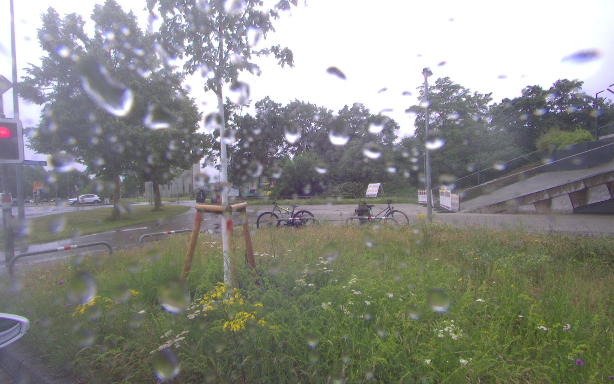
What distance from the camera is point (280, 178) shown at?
4296 cm

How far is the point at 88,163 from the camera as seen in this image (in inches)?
917

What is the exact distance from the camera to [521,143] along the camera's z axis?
35877 millimetres

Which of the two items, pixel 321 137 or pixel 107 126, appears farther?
pixel 321 137

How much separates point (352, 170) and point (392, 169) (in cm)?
575

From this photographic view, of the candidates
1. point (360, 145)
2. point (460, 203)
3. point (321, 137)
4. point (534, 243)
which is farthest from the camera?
point (321, 137)

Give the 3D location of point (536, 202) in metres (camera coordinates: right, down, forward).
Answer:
(9.85, 0.18, 13.49)

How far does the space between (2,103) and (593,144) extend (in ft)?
70.0

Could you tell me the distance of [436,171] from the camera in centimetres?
4141

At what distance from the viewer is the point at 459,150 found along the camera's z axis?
3767 centimetres

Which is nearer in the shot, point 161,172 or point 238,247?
point 238,247

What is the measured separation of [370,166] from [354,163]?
2.19 metres

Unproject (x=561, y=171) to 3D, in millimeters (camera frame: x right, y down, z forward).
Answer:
(10806, -1087, 13333)

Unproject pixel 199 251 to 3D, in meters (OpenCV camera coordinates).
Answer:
(-2.12, 1.00, 6.18)

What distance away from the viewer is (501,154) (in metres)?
35.1

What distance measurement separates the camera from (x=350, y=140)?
171 feet

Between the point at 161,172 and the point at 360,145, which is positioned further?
the point at 360,145

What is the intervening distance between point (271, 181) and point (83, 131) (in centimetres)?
3268

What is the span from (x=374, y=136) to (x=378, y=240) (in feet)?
135

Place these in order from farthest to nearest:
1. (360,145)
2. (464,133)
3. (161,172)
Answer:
(360,145) > (464,133) > (161,172)

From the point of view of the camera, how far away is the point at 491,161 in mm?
35684

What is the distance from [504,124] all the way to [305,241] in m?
37.9

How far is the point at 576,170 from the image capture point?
15.3 meters
